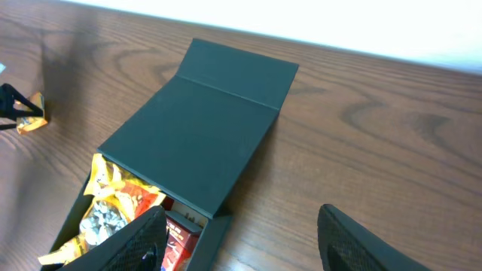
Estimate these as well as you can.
**How far away from the fingertips is the container near (196, 135)?**
The gap is 0.260m.

**Looking at this frame, how far are the fingertips from the yellow snack bag near (105, 211)?**
The gap is 0.313m.

**What's the vertical misalignment between the gripper heading and the red packet near (177, 233), seen in the wrist cam?**
Estimate: 0.155m down.

